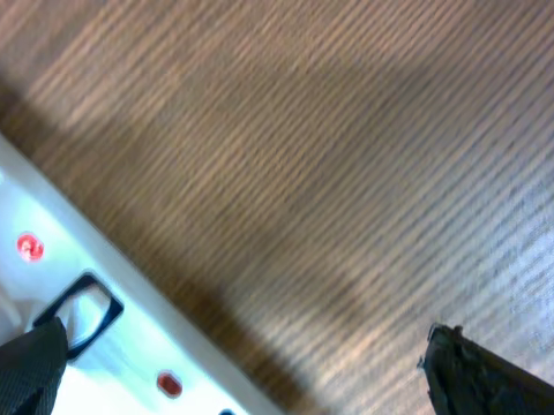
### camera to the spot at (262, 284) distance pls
11.9 cm

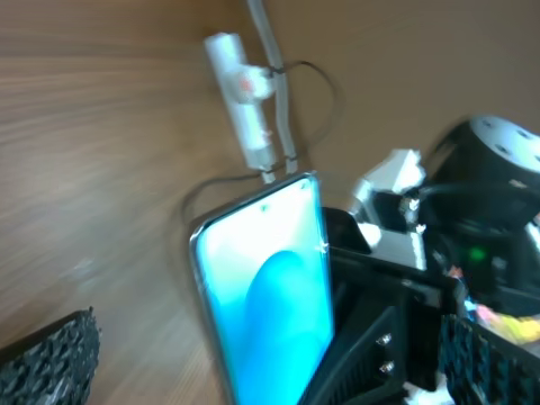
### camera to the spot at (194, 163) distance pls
41.4 cm

